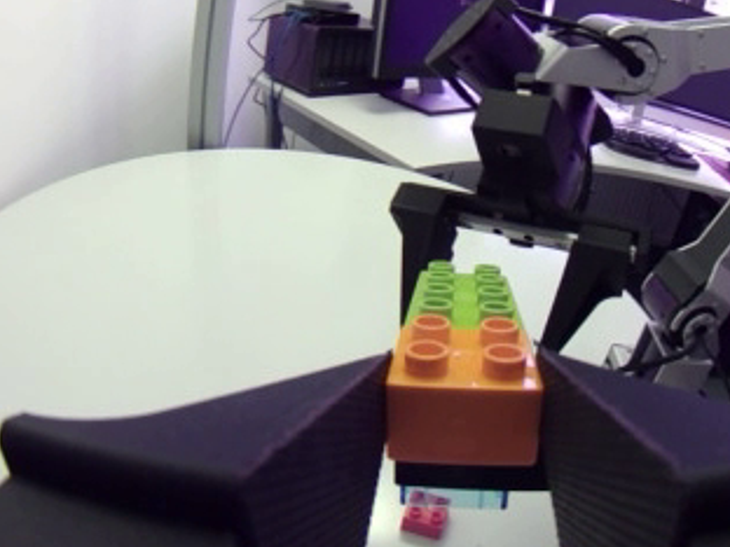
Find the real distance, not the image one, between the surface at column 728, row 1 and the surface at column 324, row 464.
About 279.7 centimetres
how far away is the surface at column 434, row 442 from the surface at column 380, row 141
About 108.1 centimetres
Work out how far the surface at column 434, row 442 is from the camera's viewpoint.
About 10.7 centimetres
